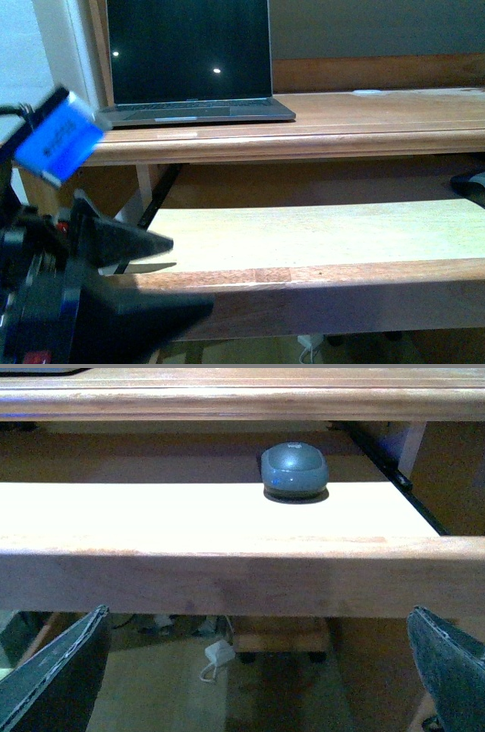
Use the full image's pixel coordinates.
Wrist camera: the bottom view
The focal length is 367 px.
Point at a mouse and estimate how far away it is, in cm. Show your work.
Location: (295, 470)
Edge pixels: (261, 470), (328, 470)
Apparent span = 328 - 261 = 67 px
Physical span ≈ 5.5 cm
Distance = focal length * physical span / apparent span = 367 * 5.5 / 67 = 30.1 cm
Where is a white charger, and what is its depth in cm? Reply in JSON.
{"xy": [219, 652], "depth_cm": 101.2}
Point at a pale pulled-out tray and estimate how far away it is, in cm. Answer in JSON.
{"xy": [117, 510], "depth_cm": 29.1}
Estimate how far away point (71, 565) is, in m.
0.201
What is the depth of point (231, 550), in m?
0.194
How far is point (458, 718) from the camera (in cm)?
8.3
